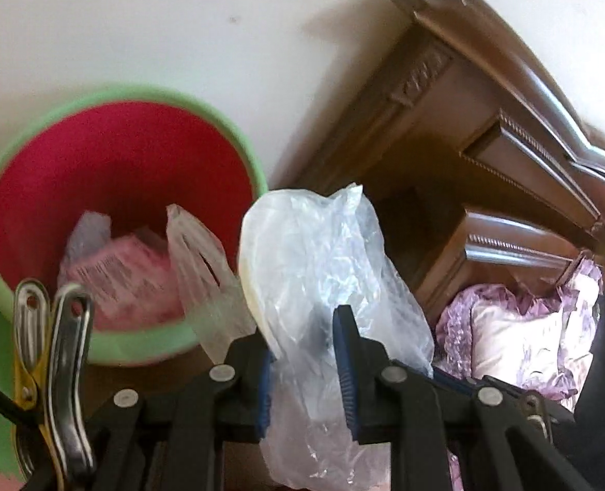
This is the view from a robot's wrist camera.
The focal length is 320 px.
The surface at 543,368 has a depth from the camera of 67.9 centimeters.
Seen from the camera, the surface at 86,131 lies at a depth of 24.5 centimeters.
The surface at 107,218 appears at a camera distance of 34.7 centimeters.
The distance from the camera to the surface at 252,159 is 26.2 centimeters.
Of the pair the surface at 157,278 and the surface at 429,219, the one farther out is the surface at 429,219.
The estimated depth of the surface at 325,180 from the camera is 37.3 centimeters.
